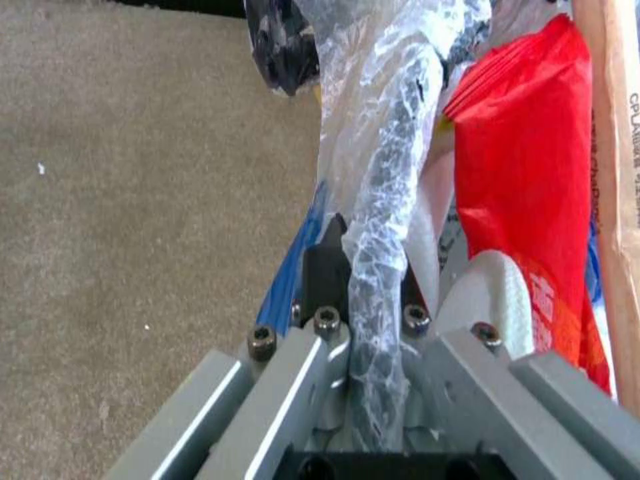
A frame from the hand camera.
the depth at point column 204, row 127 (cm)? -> Somewhere near 56.6 centimeters.
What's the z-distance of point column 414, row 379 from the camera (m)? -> Maybe 0.098 meters.
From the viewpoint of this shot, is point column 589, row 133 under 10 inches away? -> Yes
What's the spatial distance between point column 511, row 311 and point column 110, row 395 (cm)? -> 38.2 centimeters or so.
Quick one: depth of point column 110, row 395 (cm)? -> 34.4 centimeters from the camera.
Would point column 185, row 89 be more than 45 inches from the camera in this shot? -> No
